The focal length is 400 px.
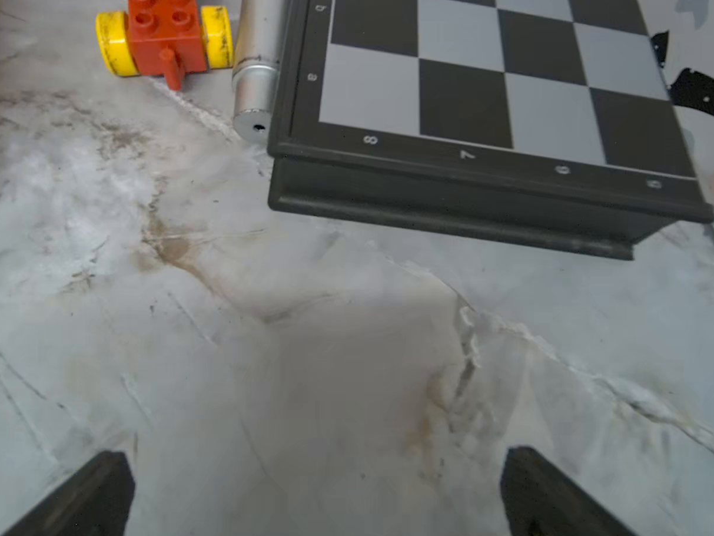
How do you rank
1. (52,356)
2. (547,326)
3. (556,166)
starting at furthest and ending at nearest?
(547,326) → (556,166) → (52,356)

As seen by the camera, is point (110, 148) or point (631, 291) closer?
point (110, 148)

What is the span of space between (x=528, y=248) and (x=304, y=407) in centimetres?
12.7

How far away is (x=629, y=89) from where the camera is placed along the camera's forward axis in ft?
0.63

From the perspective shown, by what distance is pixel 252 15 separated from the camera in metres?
0.18

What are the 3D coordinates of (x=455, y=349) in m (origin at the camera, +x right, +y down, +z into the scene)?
(0.041, 0.032, 0.177)

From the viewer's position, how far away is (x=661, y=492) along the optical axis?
17.5 cm

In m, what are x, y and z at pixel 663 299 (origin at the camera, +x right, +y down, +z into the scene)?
(0.146, 0.013, 0.207)

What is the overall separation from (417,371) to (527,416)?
48 mm

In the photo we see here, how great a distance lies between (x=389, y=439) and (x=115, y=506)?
0.10m

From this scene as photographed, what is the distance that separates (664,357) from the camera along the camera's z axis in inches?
7.75

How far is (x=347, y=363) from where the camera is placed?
0.541ft

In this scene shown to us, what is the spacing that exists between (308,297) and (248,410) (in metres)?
0.05

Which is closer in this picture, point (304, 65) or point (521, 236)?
point (304, 65)

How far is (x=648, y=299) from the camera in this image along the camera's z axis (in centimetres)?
20.6

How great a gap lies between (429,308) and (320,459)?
73 millimetres

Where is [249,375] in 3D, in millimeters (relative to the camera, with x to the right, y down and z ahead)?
(-43, 39, 155)

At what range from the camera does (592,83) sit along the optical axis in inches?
7.44

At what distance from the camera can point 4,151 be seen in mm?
164

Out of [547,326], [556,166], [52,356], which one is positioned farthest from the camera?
[547,326]

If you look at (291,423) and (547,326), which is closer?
(291,423)

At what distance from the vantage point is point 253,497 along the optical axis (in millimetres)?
142

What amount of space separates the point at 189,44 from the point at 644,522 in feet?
0.88
